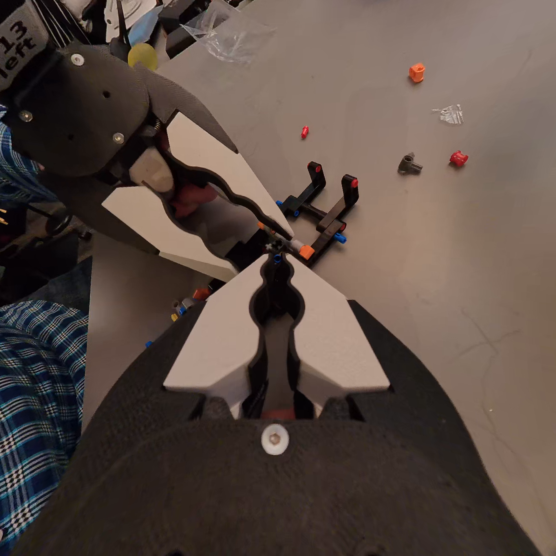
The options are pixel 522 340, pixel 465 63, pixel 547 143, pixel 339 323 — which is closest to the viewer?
pixel 339 323

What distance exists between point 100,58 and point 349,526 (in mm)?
212

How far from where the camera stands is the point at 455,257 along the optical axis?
14.3 cm

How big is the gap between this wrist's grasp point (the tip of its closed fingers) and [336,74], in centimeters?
22.4

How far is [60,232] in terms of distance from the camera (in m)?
1.670

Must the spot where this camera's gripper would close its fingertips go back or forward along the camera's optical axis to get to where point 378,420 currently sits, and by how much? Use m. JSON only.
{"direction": "back", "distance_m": 0.096}

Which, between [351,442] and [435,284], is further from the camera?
[435,284]

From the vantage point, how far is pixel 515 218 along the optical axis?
0.458 ft

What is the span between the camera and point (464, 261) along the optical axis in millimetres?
140

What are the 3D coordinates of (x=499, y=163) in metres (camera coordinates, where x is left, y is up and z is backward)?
(-0.147, 0.076, -0.154)

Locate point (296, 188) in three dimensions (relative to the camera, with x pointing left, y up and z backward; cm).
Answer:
(-1.6, 7.9, -20.6)

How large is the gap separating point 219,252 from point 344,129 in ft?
0.521

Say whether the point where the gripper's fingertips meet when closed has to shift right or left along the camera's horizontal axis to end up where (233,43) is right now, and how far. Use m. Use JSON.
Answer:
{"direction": "left", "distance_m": 0.065}

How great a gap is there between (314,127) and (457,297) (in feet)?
0.636

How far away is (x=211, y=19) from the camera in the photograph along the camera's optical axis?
315 millimetres

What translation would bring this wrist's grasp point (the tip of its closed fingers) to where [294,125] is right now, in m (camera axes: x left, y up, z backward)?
(-0.016, 0.139, -0.084)

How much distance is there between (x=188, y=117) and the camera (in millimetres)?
141

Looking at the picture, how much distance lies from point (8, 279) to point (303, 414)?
1991 mm

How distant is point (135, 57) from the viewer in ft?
1.372

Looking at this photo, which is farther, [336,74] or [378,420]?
[336,74]

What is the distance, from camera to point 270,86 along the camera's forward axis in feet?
0.899

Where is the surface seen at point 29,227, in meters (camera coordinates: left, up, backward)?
(1.930, 0.395, -1.813)

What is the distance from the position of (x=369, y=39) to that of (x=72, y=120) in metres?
0.289

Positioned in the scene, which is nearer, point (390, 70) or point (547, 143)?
point (547, 143)

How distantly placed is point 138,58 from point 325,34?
356mm

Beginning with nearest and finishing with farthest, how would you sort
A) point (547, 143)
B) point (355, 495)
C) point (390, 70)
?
point (355, 495)
point (547, 143)
point (390, 70)

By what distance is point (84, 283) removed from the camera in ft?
0.922
